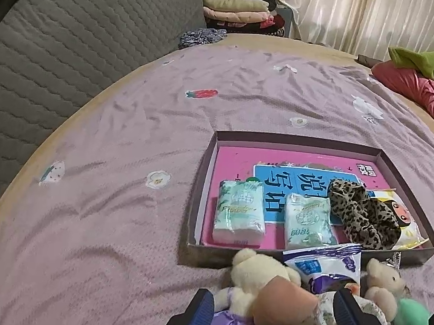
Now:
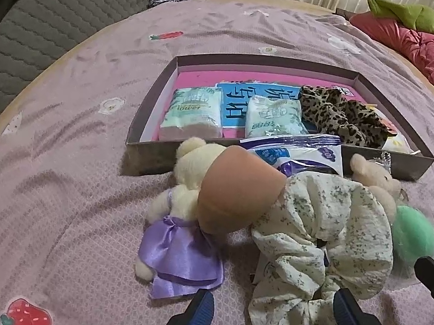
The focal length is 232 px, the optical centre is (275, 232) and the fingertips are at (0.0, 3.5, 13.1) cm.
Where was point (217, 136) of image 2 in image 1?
[263, 239]
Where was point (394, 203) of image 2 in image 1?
[395, 305]
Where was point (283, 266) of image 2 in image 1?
out of view
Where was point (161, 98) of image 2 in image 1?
[207, 180]
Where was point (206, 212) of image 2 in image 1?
[261, 319]
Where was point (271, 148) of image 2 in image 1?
[307, 260]
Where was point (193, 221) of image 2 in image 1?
[249, 318]
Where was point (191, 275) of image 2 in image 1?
out of view
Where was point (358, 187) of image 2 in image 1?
[368, 304]
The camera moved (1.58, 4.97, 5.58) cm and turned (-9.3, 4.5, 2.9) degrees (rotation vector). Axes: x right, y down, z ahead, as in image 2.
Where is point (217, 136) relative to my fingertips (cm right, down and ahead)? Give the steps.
Same point in image 1: (263, 239)
Lens distortion: too large to triangulate
Depth by eye ≈ 17.7 cm
Right of the camera ≈ -4.8 cm
Down from the camera ≈ -8.0 cm
From the fingertips = (right, down, depth) − fingertips = (-4.8, -8.0, 17.7) − (0.0, 3.5, 13.1) = (-4.8, -11.5, 4.6) cm
Between the fingers? no
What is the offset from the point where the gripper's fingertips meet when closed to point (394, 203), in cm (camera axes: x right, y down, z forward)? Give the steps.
Same point in image 1: (395, 305)
Lens distortion: too large to triangulate
Depth by eye ≈ 14.8 cm
Right of the camera ≈ 8.4 cm
Down from the camera ≈ -2.0 cm
From the fingertips = (right, down, depth) − fingertips = (8.4, -2.0, 14.8) − (0.0, 3.5, 13.1) = (8.4, -5.5, 1.7) cm
Between the fingers? no
